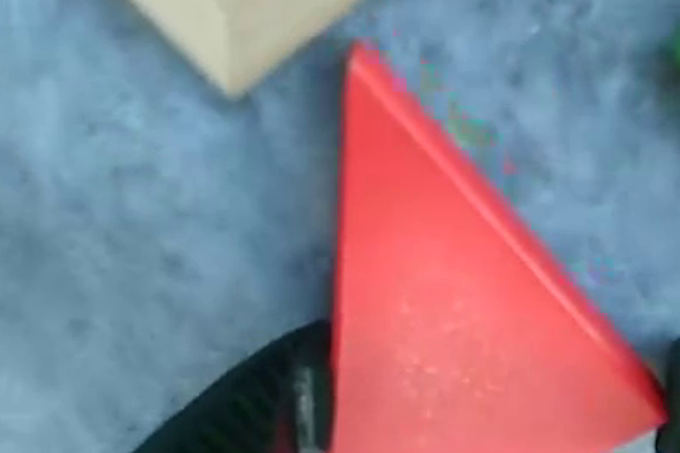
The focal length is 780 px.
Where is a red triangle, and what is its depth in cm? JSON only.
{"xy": [487, 382], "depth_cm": 10.7}
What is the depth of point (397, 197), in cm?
9.4
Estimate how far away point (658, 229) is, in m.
0.103
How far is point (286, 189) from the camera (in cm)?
10.7
